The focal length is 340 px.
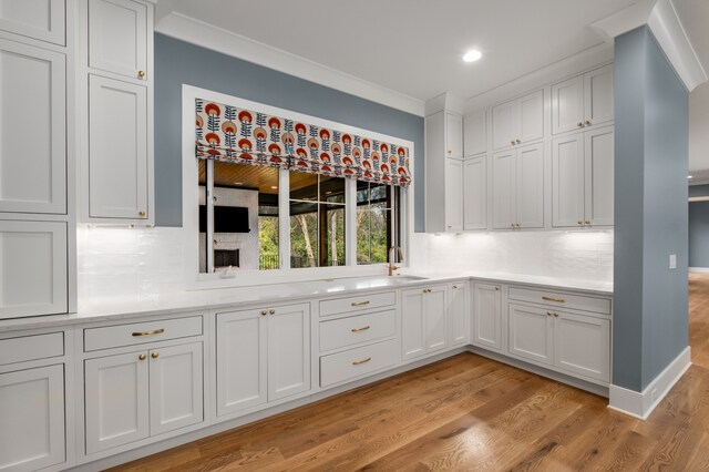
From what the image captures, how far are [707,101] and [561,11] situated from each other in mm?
3247

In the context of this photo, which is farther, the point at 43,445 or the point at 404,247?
the point at 404,247

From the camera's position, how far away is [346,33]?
2.74m

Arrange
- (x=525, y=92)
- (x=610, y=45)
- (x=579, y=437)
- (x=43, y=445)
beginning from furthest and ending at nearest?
(x=525, y=92) > (x=610, y=45) > (x=579, y=437) > (x=43, y=445)

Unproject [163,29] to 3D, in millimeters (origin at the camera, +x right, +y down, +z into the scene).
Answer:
(-1421, -1536, 2516)

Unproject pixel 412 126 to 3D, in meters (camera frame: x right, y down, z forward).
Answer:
(0.71, -1.33, 4.11)

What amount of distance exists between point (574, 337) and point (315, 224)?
2536mm

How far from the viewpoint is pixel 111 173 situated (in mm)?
2100

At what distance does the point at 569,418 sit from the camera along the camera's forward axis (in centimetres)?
244

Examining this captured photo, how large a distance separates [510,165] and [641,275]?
5.51ft

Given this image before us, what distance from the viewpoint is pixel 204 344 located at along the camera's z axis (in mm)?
2145

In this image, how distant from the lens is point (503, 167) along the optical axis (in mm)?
3750

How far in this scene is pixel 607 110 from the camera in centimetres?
291

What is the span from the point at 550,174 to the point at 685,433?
7.27 ft

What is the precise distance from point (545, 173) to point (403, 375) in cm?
242

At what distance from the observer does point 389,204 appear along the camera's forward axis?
4055mm

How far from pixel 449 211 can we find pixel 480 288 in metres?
0.98

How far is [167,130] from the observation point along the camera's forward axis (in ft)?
8.30

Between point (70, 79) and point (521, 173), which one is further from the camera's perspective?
point (521, 173)

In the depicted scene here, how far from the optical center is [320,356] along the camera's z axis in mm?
2652

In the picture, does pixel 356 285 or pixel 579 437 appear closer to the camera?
pixel 579 437

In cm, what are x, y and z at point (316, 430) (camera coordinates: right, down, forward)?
(-26, 133, 231)

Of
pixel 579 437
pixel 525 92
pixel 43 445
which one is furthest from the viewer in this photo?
pixel 525 92
